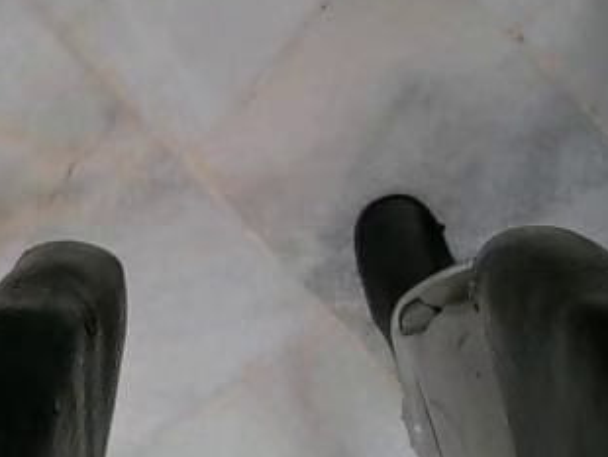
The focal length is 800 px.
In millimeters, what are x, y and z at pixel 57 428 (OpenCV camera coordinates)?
(-20, 16, 64)

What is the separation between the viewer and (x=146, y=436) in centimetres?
63.3

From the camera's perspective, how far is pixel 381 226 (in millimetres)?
600

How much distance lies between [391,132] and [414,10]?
9.4 centimetres

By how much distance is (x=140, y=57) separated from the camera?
0.618m

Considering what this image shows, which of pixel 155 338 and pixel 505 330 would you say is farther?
pixel 155 338

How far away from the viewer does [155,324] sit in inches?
24.81

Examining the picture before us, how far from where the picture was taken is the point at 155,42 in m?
0.616

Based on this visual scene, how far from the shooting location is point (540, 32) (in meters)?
0.609

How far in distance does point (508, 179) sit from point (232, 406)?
0.920 feet

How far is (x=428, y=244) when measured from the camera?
1.948 feet

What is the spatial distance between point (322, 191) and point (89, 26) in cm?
22.6

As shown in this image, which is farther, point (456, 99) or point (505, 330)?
point (456, 99)

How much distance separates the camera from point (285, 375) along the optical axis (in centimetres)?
63.0

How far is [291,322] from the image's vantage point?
63.5cm

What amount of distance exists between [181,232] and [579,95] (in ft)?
1.064

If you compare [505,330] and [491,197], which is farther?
[491,197]

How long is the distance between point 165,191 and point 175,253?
0.168 feet

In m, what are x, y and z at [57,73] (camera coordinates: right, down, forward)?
(-0.196, -0.124, 0.619)

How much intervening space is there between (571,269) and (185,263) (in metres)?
0.562

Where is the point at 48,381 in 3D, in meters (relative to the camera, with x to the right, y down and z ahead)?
(-0.022, 0.013, 0.065)
